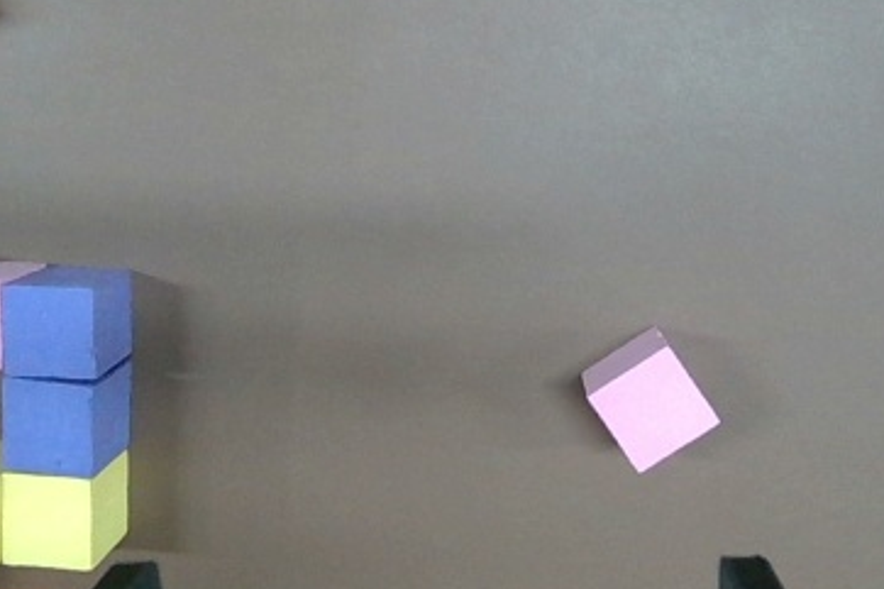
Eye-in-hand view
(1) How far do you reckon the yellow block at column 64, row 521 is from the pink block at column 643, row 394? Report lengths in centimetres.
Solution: 37.6
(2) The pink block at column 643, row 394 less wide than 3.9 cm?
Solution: no
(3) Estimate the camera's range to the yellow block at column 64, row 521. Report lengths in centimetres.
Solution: 59.9
